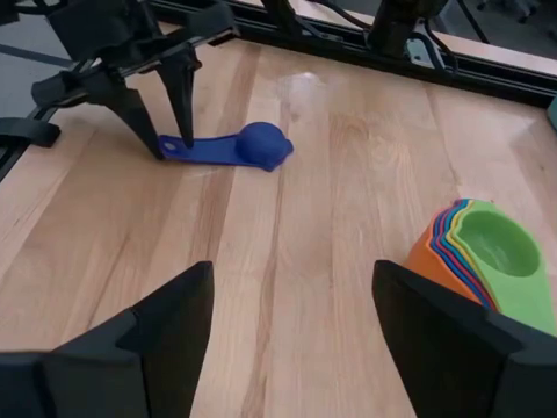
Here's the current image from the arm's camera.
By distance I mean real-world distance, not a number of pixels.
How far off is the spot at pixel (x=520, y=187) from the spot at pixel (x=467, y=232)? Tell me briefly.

About 200 millimeters.

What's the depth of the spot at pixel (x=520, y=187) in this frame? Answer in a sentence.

That's 424 millimeters.

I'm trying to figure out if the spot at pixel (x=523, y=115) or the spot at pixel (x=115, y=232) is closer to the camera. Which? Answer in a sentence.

The closer one is the spot at pixel (x=115, y=232).

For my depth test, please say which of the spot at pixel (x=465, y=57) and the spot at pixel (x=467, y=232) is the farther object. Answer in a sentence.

It would be the spot at pixel (x=465, y=57).

